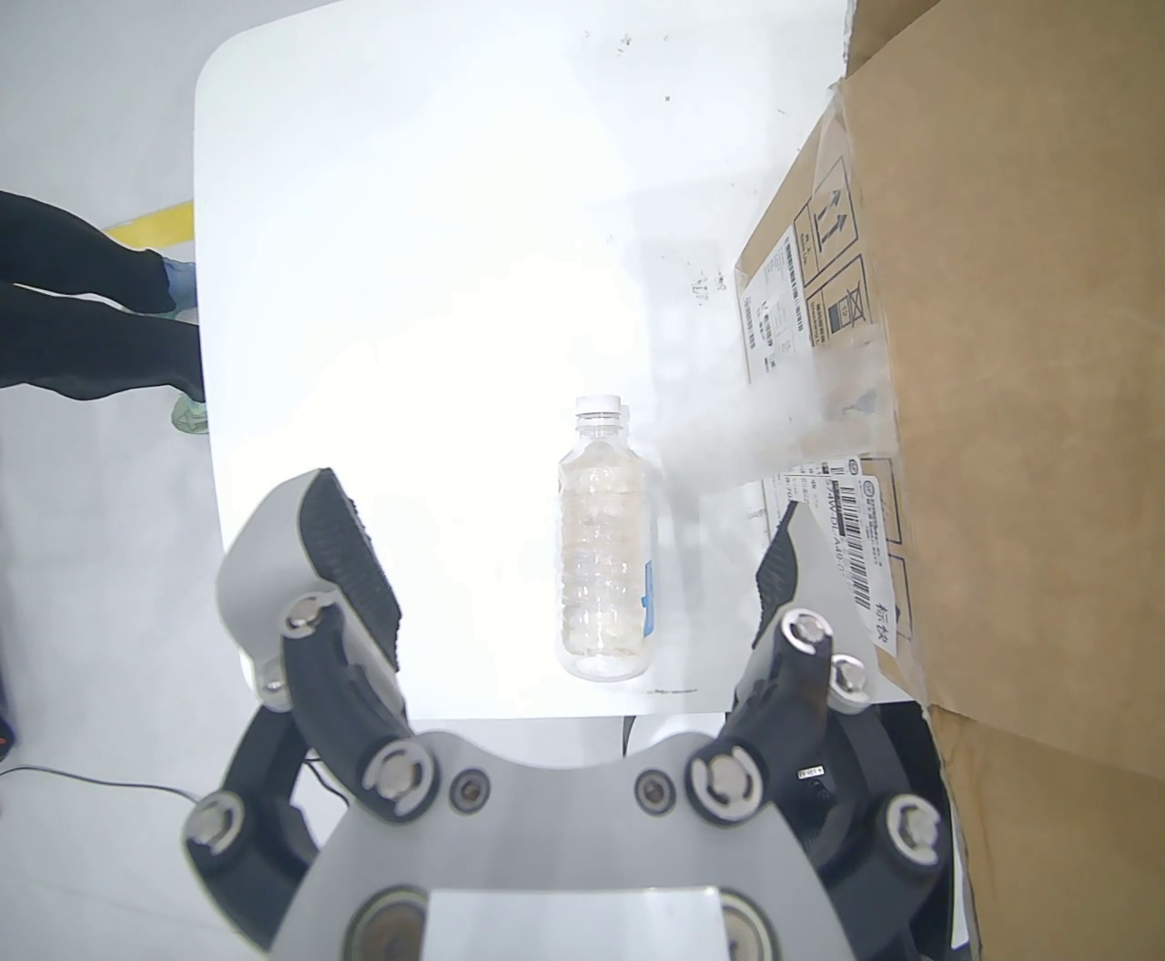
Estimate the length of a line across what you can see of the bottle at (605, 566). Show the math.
Actual size ≈ 18.3 cm
Endpoints: (605, 681), (606, 395)
Apparent size = √((606 − 605)² + (681 − 395)²) = 286 px
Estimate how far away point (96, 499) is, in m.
1.069
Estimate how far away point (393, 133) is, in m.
0.319
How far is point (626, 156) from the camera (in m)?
0.305
